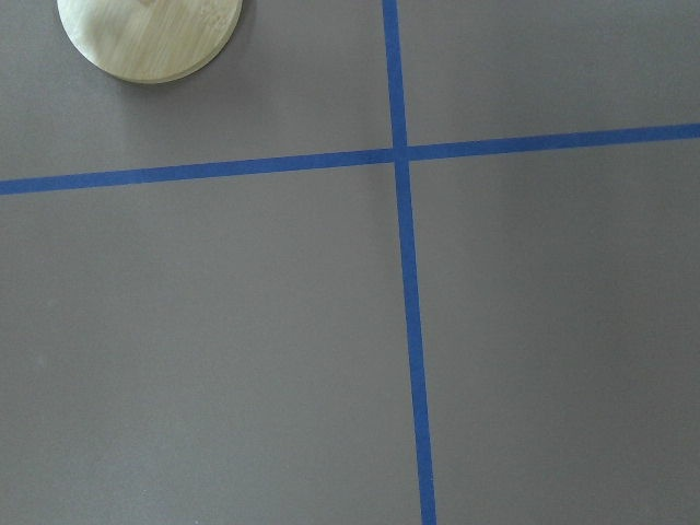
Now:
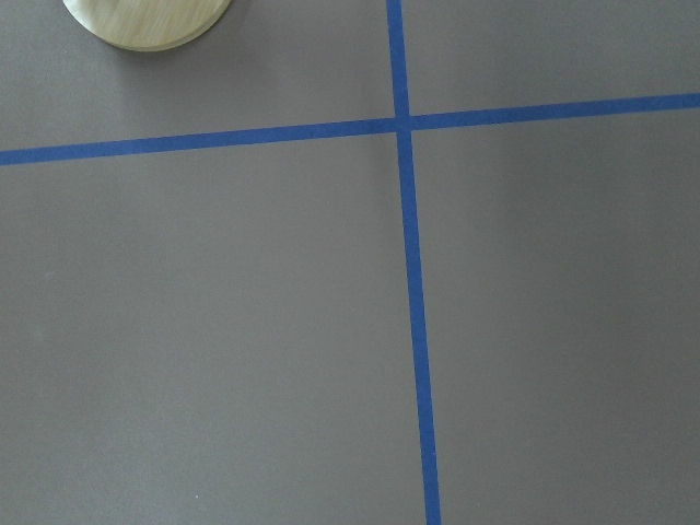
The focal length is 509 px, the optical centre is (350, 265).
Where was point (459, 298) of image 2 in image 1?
[457, 326]
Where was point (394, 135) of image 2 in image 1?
[392, 165]
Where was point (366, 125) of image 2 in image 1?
[365, 155]
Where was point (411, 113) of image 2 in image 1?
[409, 144]
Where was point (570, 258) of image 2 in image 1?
[566, 287]
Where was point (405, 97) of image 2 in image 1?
[402, 129]
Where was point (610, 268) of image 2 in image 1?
[606, 297]
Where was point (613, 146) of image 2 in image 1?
[607, 176]
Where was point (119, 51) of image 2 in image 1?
[122, 84]
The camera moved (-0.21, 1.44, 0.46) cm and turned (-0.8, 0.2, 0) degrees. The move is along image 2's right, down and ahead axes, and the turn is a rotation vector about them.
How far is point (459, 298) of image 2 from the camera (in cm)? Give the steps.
Match in image 1: (457, 326)
Lens distortion: small
With the camera's turn undone = (457, 326) rotated by (0.8, -0.2, 0) degrees = (455, 319)
Shift in y = 319 − 298 = 21 px
Pixels from centre = 319 − 265 = 54 px
Depth = (focal length × move down − pixels from centre × move ahead) ÷ shift = (509 × 1.44 − 54 × 0.46) ÷ 21 = (732.96 − 24.84) ÷ 21 = 708.12 ÷ 21 = 33.7 cm
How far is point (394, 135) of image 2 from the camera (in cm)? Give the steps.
Match in image 1: (392, 165)
Lens distortion: small
With the camera's turn undone = (392, 165) rotated by (0.8, -0.2, 0) degrees = (390, 158)
Shift in y = 158 − 135 = 23 px
Pixels from centre = 158 − 265 = -107 px
Depth = (focal length × move down − pixels from centre × move ahead) ÷ shift = (509 × 1.44 − (-107) × 0.46) ÷ 23 = (732.96 − (-49.22)) ÷ 23 = 782.18 ÷ 23 = 34.0 cm
